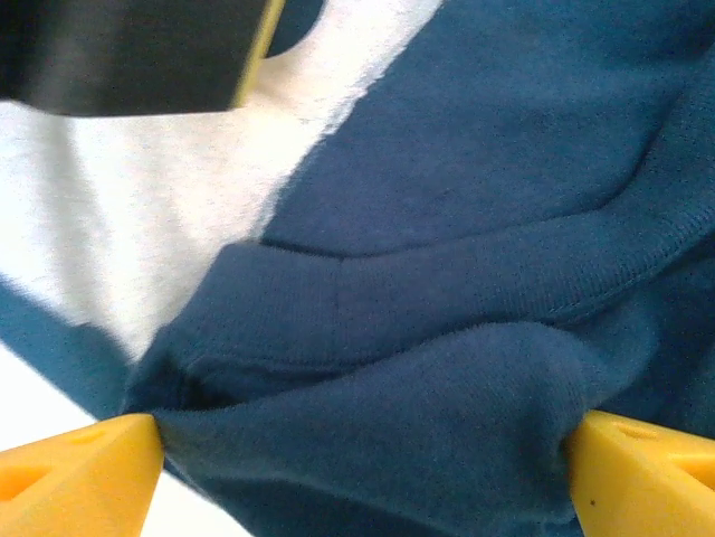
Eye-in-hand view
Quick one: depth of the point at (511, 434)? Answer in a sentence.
Along the camera's viewing axis, the point at (511, 434) is 8.6 cm out.
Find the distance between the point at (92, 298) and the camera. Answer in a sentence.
The point at (92, 298) appears at a camera distance of 12.7 cm.
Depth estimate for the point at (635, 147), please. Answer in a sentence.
As far as I can tell, the point at (635, 147) is 10.5 cm from the camera.
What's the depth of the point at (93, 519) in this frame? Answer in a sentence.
The distance from the camera to the point at (93, 519) comes out to 7.2 cm.
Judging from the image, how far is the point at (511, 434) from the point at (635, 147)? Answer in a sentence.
Going straight from the point at (511, 434) to the point at (635, 147) covers 7.5 cm.
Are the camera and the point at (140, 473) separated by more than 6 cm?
yes
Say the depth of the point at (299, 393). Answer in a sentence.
In this image, the depth of the point at (299, 393) is roughly 9.5 cm.
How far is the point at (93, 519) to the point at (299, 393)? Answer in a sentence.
The point at (93, 519) and the point at (299, 393) are 4.2 cm apart.
